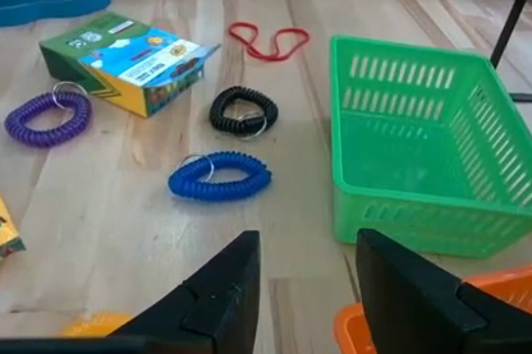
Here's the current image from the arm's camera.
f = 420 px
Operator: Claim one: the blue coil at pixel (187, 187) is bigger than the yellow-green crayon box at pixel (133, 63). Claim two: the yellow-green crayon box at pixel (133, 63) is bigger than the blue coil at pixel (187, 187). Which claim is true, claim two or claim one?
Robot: claim two
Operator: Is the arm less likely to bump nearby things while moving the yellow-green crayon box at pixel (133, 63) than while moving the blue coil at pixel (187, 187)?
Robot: no
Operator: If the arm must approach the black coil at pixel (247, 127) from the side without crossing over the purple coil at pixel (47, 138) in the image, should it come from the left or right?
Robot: right
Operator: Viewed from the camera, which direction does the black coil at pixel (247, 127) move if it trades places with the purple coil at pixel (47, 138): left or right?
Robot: left
